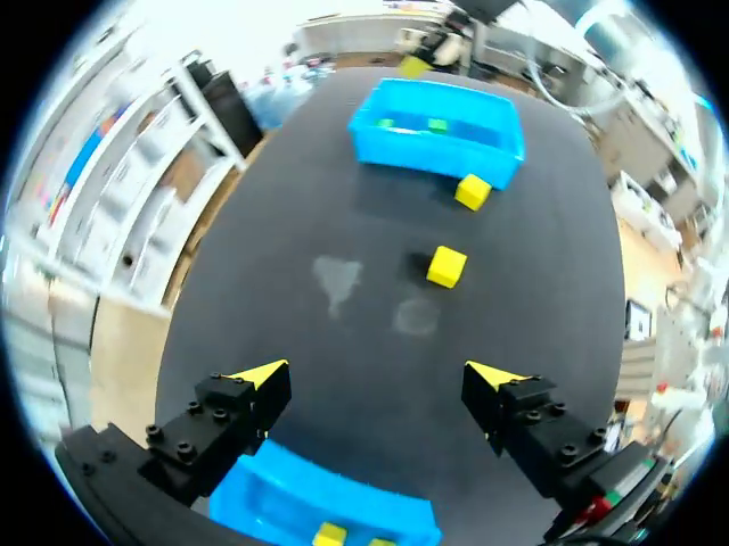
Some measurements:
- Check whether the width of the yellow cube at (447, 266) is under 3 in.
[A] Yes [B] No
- [A]
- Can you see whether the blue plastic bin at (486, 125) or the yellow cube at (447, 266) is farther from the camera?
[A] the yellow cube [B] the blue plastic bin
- [B]
